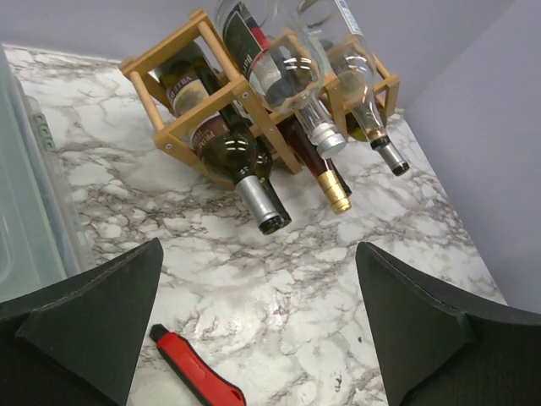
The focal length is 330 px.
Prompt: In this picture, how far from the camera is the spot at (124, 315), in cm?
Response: ~11.2cm

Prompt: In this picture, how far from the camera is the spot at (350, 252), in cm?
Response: ~63.1cm

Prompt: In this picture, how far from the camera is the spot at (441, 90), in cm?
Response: ~93.1cm

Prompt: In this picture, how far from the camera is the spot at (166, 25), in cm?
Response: ~59.5cm

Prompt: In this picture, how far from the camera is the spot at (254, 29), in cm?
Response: ~38.1cm

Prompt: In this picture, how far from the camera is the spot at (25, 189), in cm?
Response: ~23.9cm

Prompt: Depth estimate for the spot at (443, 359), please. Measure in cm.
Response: ~7.5cm

